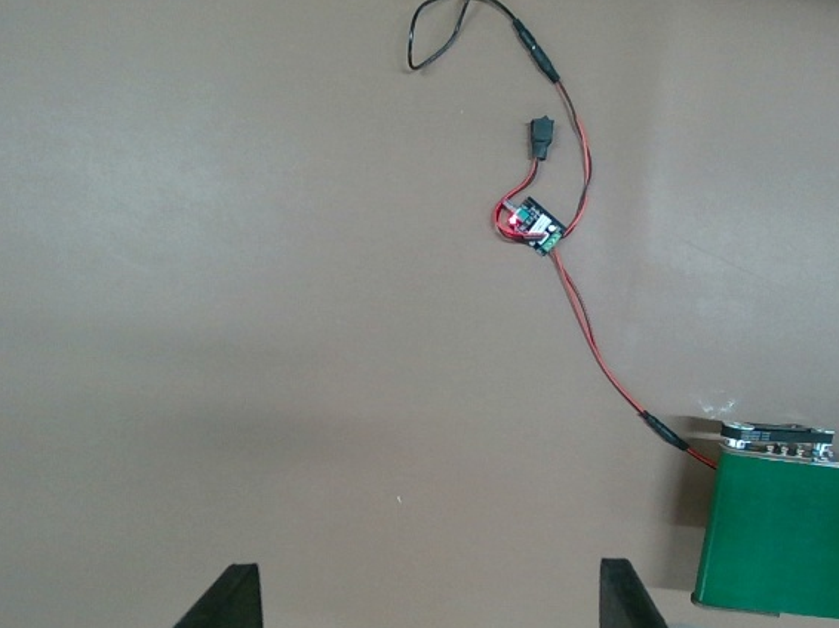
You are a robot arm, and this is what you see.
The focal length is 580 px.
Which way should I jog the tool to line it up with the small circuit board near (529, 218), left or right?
right

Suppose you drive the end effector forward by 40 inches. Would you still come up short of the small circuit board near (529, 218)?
no

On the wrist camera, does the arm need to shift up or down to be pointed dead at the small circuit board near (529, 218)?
up

